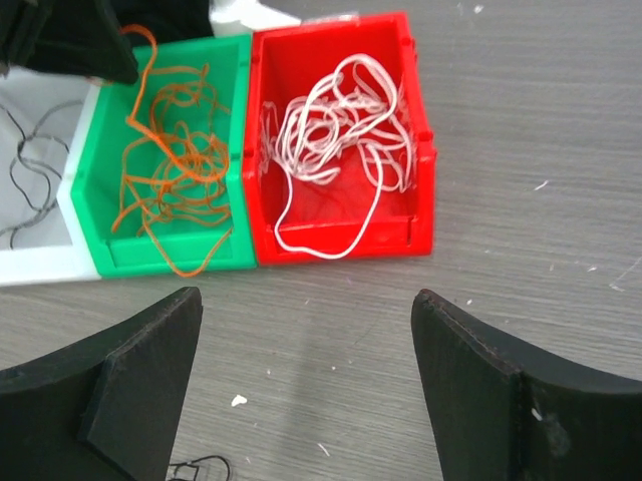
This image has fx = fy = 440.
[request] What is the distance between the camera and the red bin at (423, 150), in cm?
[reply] The depth is 26.8 cm.
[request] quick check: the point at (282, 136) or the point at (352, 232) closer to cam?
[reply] Should be the point at (352, 232).
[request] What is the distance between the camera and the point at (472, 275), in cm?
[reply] 30.9 cm, roughly.
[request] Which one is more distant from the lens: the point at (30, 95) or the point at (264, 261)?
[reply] That would be the point at (30, 95).
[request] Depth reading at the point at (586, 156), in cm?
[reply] That's 34.0 cm.
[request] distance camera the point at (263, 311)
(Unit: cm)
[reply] About 31.8 cm.
